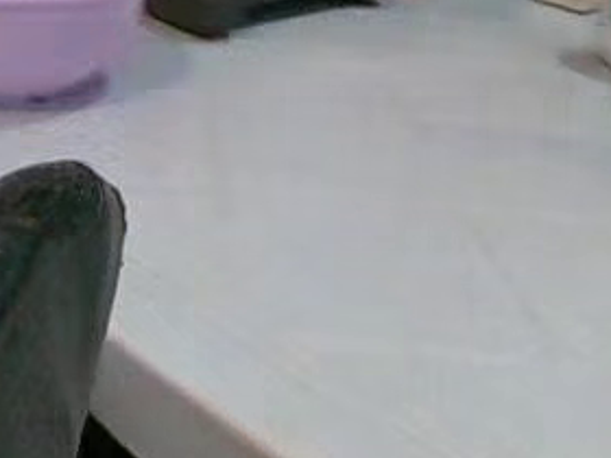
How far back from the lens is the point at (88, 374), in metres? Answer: 0.094 m
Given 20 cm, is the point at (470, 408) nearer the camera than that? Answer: nope
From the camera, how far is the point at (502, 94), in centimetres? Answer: 55.0 cm
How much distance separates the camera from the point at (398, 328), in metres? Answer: 0.311 m
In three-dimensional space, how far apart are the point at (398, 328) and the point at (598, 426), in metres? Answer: 0.075 m
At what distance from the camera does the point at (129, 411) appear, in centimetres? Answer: 29.6 cm
